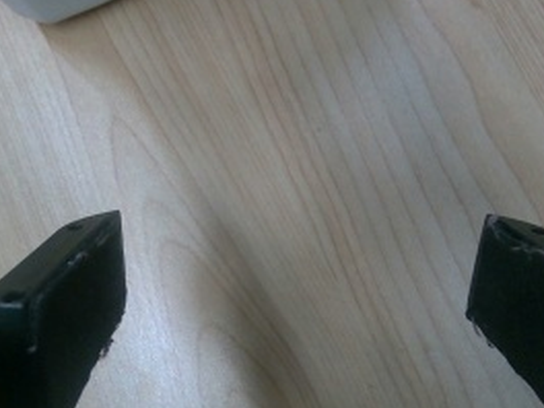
Distance of the surface at <260, 380> from the lens?
A) 14 cm B) 20 cm
A
Estimate the distance that separates the surface at <260, 380> and the surface at <452, 388>.
A) 3 cm B) 4 cm C) 6 cm
C
Tell me how far it is between the surface at <157, 213> and the surface at <431, 165>.
A) 2 cm B) 5 cm C) 1 cm D) 9 cm
D
Not the pixel distance, the real one: how far is the surface at <89, 196> from the surface at <493, 353>?
A) 5 cm B) 14 cm C) 23 cm D) 9 cm
B
Is the gap between the camera and the surface at <452, 388> smaller than 6.7 cm?
A) Yes B) No
B
Depth of the surface at <89, 196> from the viewer?
A) 9 cm B) 15 cm
B
What is the distance between the camera and the surface at <157, 213>?
A) 15 cm B) 23 cm
A
How far away from the viewer does the surface at <390, 388> sit?
A) 14 cm B) 9 cm C) 22 cm D) 35 cm
A
